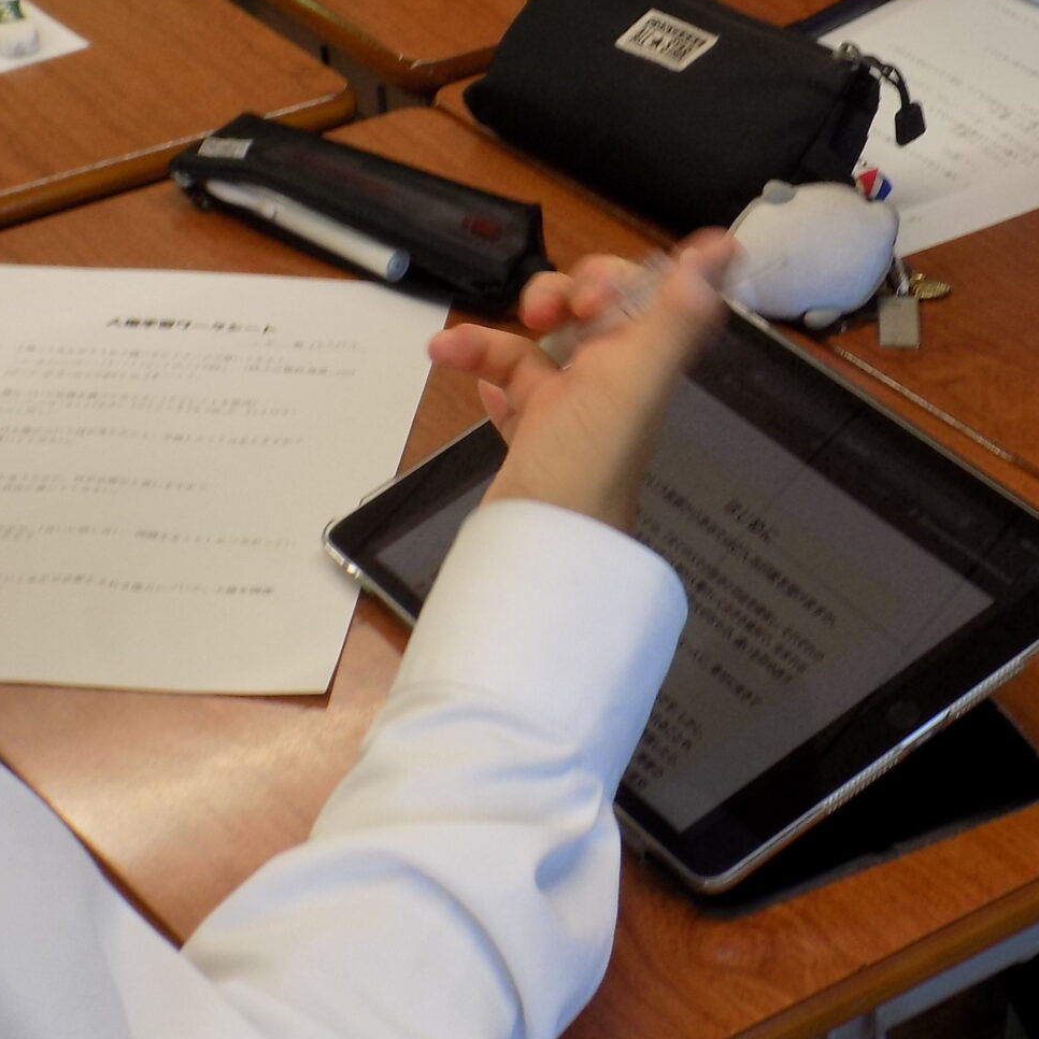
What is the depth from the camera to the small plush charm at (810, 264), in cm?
136.2
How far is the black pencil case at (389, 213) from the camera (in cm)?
140.5
